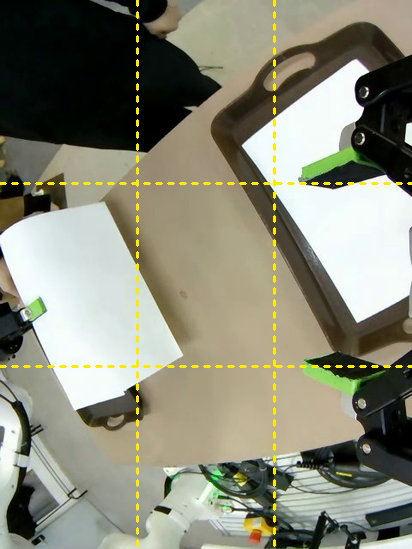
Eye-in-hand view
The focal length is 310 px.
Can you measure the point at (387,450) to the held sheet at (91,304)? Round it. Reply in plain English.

The vector from the point at (387,450) to the held sheet at (91,304) has a length of 13in.

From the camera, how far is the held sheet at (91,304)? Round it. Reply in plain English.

The held sheet at (91,304) sits 14in from the camera.

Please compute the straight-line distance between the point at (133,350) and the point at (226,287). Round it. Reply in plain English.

The point at (133,350) and the point at (226,287) sit about 6in from each other.

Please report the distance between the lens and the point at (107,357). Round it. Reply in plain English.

The point at (107,357) is at a depth of 13in.

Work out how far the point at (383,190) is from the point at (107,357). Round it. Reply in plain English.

Between the point at (383,190) and the point at (107,357), the distance is 14in.

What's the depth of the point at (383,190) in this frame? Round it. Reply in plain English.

By my estimate, the point at (383,190) is 12in from the camera.

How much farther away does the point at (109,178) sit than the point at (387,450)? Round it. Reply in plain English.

The depth of the point at (109,178) minus the depth of the point at (387,450) comes out to 49in.

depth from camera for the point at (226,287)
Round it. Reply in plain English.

The estimated depth of the point at (226,287) from the camera is 17in.

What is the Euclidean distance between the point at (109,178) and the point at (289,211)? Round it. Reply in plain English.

Between the point at (109,178) and the point at (289,211), the distance is 46in.

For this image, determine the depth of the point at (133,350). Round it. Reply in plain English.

From where the picture was taken, the point at (133,350) is about 14in away.

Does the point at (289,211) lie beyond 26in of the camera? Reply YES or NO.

NO

